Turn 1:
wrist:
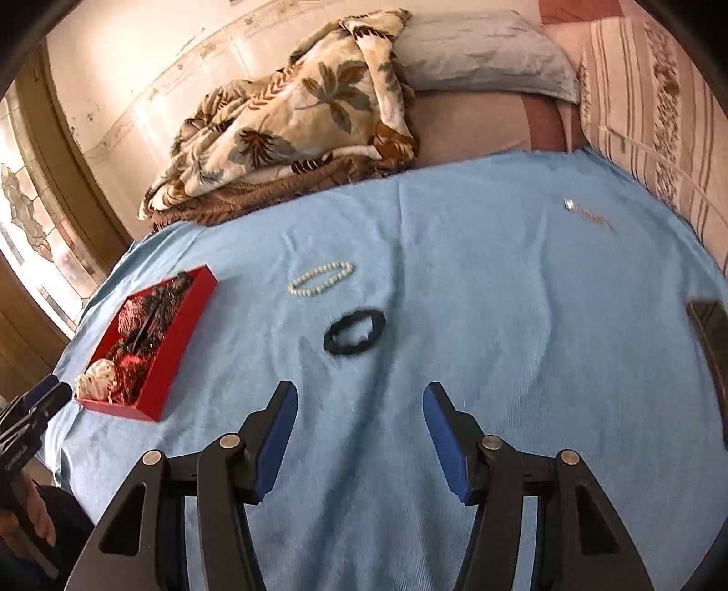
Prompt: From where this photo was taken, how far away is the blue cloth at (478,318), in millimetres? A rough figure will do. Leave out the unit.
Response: 217

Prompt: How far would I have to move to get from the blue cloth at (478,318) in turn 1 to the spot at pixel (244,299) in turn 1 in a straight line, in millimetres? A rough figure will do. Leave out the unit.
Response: 272

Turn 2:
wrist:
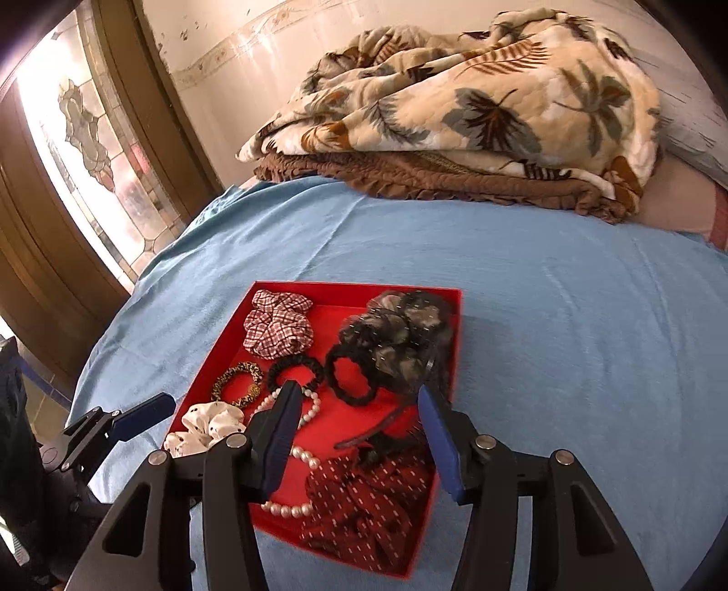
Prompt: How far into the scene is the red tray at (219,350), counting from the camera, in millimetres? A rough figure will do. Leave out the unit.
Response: 270

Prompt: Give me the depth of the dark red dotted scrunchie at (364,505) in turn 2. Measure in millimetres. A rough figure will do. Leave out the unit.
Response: 134

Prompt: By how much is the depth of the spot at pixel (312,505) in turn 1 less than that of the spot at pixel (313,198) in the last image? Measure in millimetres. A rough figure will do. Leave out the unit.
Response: 343

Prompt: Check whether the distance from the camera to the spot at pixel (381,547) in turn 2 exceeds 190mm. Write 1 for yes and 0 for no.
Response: 0

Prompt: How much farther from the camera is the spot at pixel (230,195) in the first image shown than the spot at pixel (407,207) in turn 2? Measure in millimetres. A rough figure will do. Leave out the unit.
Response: 125

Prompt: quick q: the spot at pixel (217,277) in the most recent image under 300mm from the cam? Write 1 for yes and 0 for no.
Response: 0

